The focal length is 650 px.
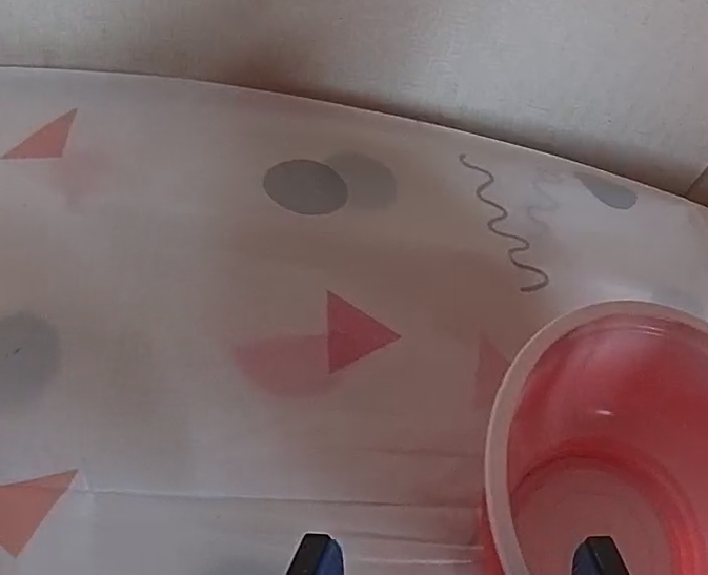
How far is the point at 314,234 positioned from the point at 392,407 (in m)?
0.07

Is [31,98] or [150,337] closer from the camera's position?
[150,337]

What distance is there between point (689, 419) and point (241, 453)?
134 millimetres

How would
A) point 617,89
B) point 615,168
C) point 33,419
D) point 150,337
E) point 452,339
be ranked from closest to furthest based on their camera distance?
point 33,419 → point 150,337 → point 452,339 → point 617,89 → point 615,168

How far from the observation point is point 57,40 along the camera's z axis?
253mm

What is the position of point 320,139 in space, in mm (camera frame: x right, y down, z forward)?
(-14, -59, 255)

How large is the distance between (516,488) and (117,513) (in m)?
0.12

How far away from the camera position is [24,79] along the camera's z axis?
245 millimetres

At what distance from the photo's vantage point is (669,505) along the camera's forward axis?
0.18 meters

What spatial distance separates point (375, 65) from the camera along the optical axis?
0.923 ft

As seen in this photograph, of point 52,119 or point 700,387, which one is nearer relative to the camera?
point 700,387

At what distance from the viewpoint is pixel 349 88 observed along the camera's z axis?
0.953ft

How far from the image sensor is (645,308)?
164mm

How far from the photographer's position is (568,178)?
0.28 meters

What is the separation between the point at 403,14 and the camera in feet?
0.85

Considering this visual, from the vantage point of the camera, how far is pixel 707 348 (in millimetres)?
165

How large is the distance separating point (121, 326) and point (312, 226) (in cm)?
7.5

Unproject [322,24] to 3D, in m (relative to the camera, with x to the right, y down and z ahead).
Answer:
(-0.017, -0.113, 0.263)

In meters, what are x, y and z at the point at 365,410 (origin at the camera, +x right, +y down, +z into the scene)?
(0.003, 0.036, 0.189)

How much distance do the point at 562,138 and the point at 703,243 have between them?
0.09m

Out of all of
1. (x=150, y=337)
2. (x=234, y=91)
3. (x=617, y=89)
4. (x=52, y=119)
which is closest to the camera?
(x=150, y=337)

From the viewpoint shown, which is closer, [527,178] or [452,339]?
[452,339]

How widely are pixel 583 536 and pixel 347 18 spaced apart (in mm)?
222
